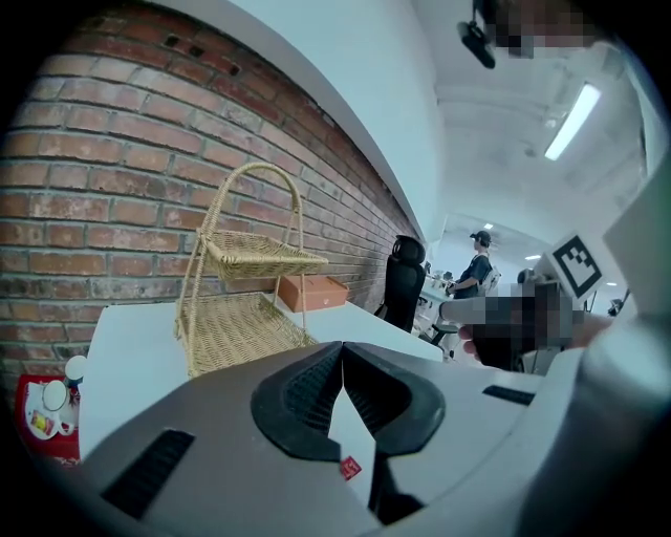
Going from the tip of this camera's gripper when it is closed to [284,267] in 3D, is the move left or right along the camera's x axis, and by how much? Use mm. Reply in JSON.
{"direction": "left", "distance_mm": 75}

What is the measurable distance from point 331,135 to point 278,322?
68.2 centimetres

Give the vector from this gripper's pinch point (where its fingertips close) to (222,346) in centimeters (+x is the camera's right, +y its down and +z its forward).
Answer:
(-22.1, 9.5, 12.6)

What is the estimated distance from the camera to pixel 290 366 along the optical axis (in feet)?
0.235

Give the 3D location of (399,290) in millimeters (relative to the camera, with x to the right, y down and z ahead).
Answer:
(413, 158, 1008)

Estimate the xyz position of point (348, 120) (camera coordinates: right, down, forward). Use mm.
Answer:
(37, -510, 433)

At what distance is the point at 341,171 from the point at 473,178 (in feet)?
9.509

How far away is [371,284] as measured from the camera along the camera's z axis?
4.485 feet

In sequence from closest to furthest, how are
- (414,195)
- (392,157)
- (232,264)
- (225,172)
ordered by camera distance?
1. (232,264)
2. (225,172)
3. (392,157)
4. (414,195)

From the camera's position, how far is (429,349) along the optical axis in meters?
0.464

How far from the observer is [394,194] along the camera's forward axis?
3.334 ft

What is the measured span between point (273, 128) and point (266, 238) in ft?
1.118

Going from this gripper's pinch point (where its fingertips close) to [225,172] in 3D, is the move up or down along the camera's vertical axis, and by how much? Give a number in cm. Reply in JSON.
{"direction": "up", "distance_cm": 29.2}

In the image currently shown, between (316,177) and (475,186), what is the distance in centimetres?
301.8

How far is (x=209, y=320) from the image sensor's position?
10.89 inches

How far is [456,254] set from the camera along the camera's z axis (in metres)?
3.750

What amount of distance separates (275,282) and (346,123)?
643 millimetres

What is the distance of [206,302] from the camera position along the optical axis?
0.292m

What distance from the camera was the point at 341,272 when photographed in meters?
0.902

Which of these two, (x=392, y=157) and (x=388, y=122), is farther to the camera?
(x=392, y=157)

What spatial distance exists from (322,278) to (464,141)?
9.533ft

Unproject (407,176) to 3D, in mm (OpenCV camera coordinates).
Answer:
(444, -577, 889)

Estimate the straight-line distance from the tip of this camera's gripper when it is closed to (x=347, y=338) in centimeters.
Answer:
35.5

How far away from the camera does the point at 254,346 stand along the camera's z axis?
0.888 ft

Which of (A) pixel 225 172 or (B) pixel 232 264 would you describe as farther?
(A) pixel 225 172

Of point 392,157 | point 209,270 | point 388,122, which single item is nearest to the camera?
point 209,270

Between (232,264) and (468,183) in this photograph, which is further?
(468,183)
